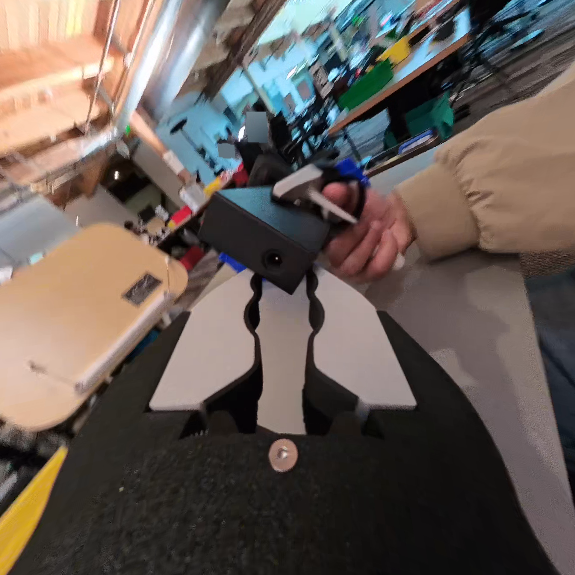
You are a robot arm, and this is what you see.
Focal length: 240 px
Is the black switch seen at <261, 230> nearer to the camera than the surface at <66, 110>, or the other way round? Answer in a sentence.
Out of the surface at <66, 110> and the black switch seen at <261, 230>, closest to the camera is the black switch seen at <261, 230>.

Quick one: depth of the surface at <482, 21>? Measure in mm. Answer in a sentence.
In camera coordinates, the surface at <482, 21> has a depth of 2370 mm.

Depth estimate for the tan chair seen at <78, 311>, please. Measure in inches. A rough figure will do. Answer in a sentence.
From the lens, the tan chair seen at <78, 311> is about 17 in away.

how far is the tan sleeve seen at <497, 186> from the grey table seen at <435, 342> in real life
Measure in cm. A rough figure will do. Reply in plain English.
Straight-line distance, the grey table seen at <435, 342> to the tan sleeve seen at <497, 186>: 14 cm.

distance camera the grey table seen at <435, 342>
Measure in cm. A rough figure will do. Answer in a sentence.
The grey table seen at <435, 342> appears at a camera distance of 23 cm.

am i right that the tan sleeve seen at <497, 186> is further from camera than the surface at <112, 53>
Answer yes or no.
No

